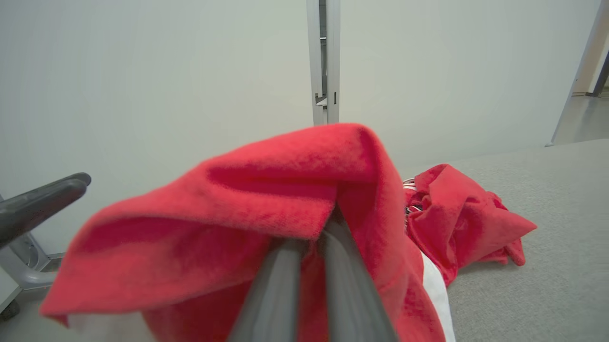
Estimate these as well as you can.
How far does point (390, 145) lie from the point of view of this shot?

Point (390, 145) sits about 82.4 cm away.

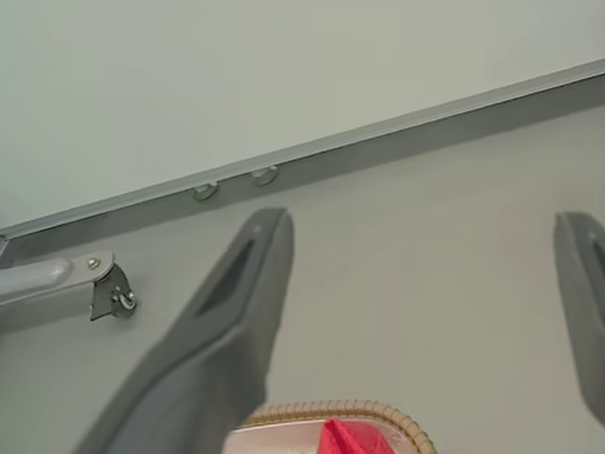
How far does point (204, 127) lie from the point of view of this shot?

Point (204, 127) sits about 82.0 cm away.

